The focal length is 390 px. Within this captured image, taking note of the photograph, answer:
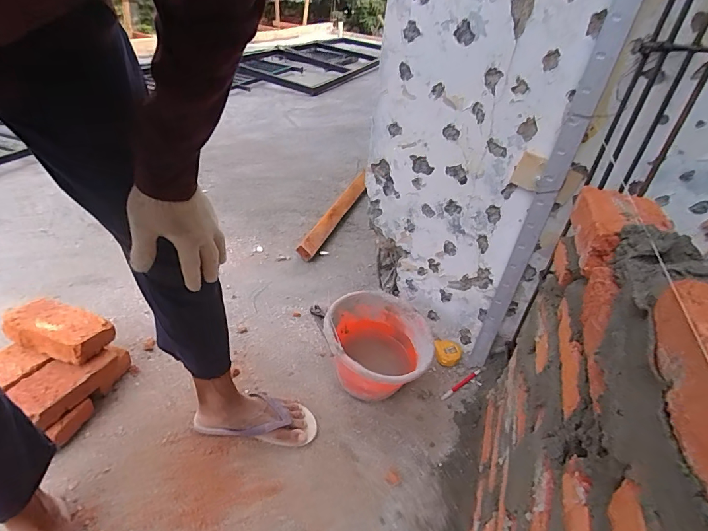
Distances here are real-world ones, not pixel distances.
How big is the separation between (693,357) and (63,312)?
3.402ft

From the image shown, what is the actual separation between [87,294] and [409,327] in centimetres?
91.6

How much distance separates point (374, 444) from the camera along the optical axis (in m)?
0.824

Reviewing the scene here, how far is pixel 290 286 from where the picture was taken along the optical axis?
1239 mm

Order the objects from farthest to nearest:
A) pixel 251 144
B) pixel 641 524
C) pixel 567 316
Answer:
pixel 251 144 > pixel 567 316 > pixel 641 524

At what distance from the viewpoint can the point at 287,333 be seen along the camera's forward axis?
3.540 ft

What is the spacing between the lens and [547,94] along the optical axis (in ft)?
2.298

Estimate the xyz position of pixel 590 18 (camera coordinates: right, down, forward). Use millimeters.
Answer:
(371, -387, 618)

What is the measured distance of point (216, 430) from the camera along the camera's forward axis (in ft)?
2.662

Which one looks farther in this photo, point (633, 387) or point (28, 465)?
point (28, 465)

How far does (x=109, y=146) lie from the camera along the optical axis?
1.621 feet

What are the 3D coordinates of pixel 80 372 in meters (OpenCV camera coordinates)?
(-0.544, 0.213, 0.783)

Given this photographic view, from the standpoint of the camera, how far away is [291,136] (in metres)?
2.494

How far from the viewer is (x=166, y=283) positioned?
58.0cm

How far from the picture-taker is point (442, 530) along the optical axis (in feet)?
2.286

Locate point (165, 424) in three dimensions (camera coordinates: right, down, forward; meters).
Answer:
(-0.393, 0.333, 0.823)

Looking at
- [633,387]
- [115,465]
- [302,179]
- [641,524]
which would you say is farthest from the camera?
[302,179]

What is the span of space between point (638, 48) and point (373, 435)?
2.738ft

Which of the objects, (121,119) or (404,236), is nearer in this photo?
(121,119)

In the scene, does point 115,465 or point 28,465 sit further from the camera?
point 115,465

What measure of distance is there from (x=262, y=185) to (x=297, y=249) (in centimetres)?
65.4

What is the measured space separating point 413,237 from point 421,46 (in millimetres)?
399

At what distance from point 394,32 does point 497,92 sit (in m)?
0.222
